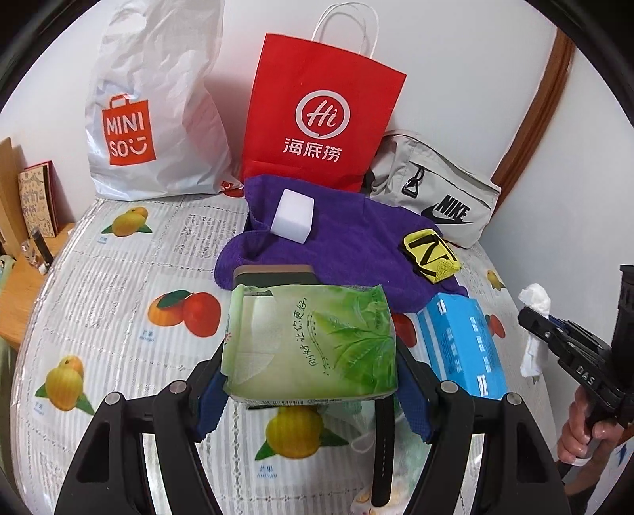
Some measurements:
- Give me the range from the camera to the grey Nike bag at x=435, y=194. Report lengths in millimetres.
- Approximately 417 millimetres.
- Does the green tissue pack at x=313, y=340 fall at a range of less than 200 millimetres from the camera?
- Yes
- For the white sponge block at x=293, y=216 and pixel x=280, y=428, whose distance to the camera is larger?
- The white sponge block at x=293, y=216 is deeper.
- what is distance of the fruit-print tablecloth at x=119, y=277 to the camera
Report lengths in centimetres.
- 22.5 centimetres.
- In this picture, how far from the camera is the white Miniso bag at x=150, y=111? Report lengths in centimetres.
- Around 19.0 centimetres.
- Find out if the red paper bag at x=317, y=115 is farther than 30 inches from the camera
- No
